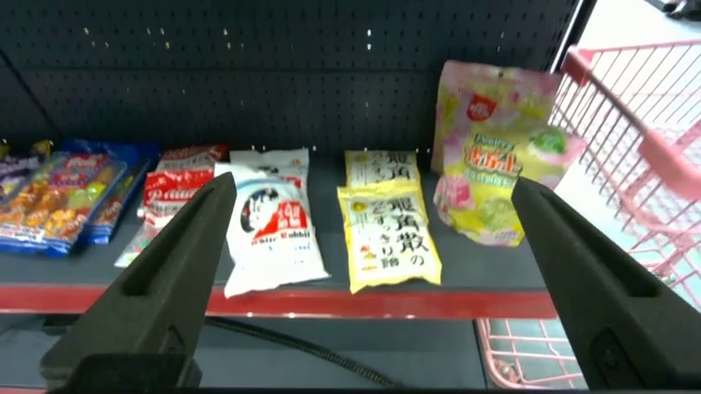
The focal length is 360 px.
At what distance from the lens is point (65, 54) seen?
48.9 cm

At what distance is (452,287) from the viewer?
43.1 centimetres

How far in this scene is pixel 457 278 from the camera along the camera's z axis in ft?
1.442

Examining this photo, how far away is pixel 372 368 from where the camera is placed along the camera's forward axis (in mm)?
663

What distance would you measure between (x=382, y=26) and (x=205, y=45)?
233 millimetres

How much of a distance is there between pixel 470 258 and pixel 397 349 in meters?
0.312

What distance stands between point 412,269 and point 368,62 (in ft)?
0.910

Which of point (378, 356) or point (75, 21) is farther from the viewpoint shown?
point (378, 356)

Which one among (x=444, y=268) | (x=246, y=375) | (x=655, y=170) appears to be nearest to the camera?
(x=655, y=170)

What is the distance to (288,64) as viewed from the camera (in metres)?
0.487

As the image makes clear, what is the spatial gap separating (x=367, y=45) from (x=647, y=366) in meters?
0.463

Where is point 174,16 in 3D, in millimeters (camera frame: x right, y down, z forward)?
(-223, -235, 450)

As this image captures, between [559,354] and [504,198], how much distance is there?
45.6 cm

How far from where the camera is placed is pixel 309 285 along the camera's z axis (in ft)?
1.375

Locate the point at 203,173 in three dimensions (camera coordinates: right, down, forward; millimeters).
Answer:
(-209, -43, 504)

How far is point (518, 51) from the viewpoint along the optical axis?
464 millimetres

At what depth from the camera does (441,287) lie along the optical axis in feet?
1.409

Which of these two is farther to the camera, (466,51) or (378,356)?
(378,356)

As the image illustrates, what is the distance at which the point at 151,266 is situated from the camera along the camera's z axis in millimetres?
87

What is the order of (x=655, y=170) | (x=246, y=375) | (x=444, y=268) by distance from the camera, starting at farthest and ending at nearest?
(x=246, y=375), (x=444, y=268), (x=655, y=170)

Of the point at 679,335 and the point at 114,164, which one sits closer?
the point at 679,335

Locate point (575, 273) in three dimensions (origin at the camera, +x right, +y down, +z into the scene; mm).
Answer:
(59, 18, 96)

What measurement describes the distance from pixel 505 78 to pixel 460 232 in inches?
8.06
